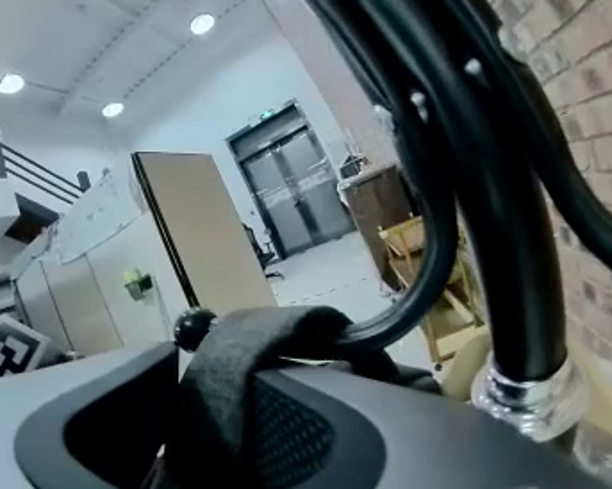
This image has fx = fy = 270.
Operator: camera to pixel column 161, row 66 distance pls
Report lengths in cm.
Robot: 439.6 centimeters
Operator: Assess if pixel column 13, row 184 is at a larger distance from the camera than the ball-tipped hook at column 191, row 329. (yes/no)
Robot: Yes
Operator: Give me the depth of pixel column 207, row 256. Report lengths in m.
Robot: 1.699 meters
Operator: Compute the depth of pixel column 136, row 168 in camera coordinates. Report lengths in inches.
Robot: 52.8 inches
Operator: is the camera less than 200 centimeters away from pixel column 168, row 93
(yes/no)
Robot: No
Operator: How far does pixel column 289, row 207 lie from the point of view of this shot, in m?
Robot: 5.164 meters
